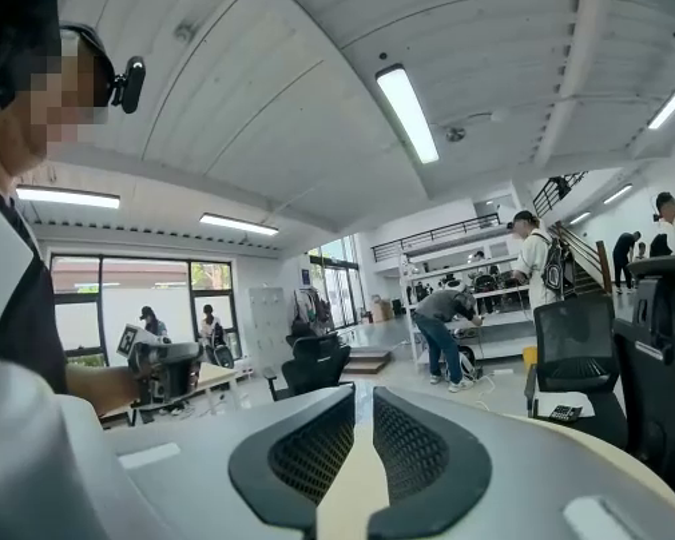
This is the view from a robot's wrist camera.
Prompt: How far off is the surface at column 370, row 217 from whoever took this picture?
Response: Approximately 3.8m.

Prompt: what is the distance from camera to the surface at column 489, row 350 minus the distance to the surface at column 318, row 358
Response: Approximately 1.0m.

Prompt: Of the surface at column 337, row 149 and the surface at column 378, row 209, which sits deeper in the scene?
Response: The surface at column 378, row 209.

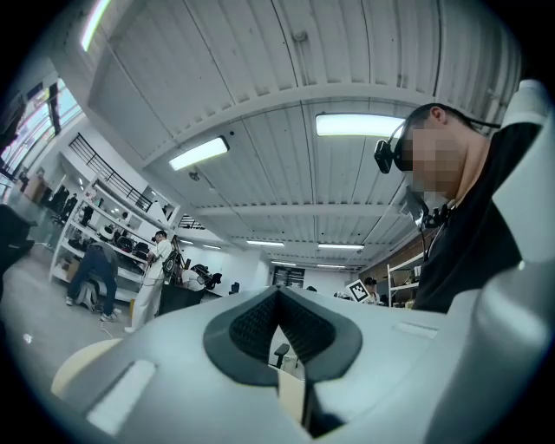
Prompt: How far off is the surface at column 293, row 166 from whoever took this picture?
Response: Approximately 1.9m.

Prompt: what is the distance from camera to the surface at column 259, row 199 minus the distance to the surface at column 182, row 290
Response: Approximately 1.5m.

Prompt: Of the surface at column 161, row 180 and the surface at column 255, row 227, which sits deeper in the scene?
Response: The surface at column 255, row 227.

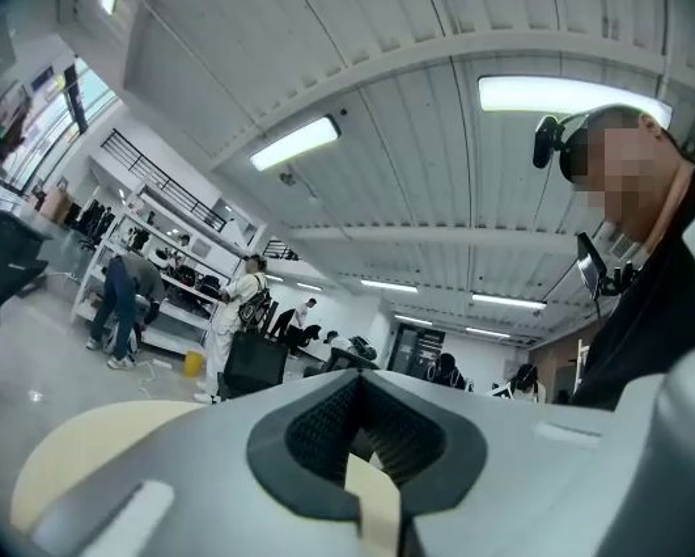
Prompt: How far off is the surface at column 359, row 222 from whoever took this picture?
Response: Approximately 2.9m.

Prompt: what is the distance from camera to the surface at column 190, row 300 minus the distance to the surface at column 368, row 134
Response: Approximately 3.7m.

Prompt: Of the surface at column 293, row 130 and the surface at column 490, row 347, which sits deeper in the scene?
Response: The surface at column 490, row 347.

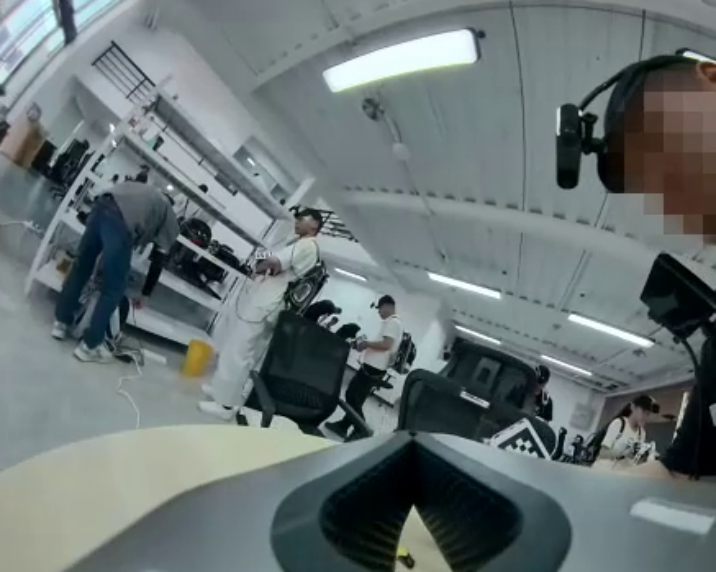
Prompt: How far off is the surface at column 561, row 236 from whoever took this picture?
Response: Approximately 1.8m.

Prompt: what is the distance from camera to the surface at column 328, row 240 minus the distance to the surface at column 457, row 400
Response: Approximately 5.4m.

Prompt: Of the surface at column 467, row 218 and the surface at column 533, row 395, which sits deeper in the scene?
Response: The surface at column 467, row 218.

